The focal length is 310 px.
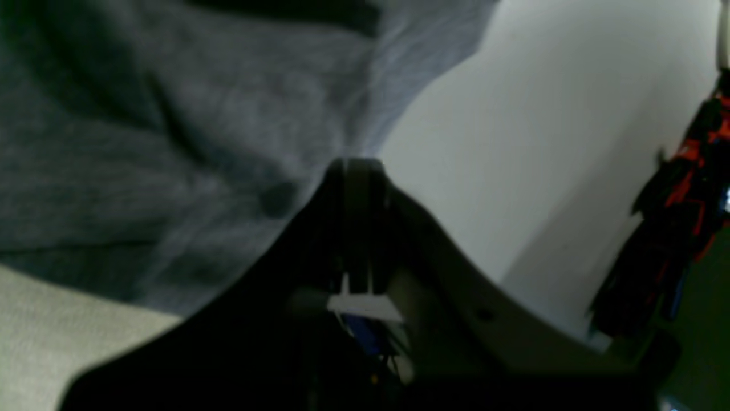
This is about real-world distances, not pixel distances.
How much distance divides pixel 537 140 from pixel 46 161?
0.897 feet

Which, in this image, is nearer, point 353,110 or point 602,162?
point 353,110

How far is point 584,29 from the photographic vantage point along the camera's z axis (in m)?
0.213

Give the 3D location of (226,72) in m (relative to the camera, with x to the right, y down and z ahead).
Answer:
(-0.052, -0.049, 0.115)

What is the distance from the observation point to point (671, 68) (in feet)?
1.029

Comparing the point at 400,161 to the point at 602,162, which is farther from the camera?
the point at 602,162

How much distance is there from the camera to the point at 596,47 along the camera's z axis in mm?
229

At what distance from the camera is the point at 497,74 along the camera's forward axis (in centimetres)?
18.5

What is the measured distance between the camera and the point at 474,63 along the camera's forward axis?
0.564 feet

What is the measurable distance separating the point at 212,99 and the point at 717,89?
60.7cm

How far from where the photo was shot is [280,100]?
129mm

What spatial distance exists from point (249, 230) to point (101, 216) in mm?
52

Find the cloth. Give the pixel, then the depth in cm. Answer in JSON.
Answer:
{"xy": [171, 142], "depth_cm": 11.7}

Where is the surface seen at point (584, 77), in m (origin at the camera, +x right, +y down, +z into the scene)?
(0.166, -0.098, 0.237)

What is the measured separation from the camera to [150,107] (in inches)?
4.28

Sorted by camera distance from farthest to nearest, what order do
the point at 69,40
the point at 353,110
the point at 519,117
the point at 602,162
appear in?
1. the point at 602,162
2. the point at 519,117
3. the point at 353,110
4. the point at 69,40

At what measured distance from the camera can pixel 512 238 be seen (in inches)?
10.90

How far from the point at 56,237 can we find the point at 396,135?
0.469 feet
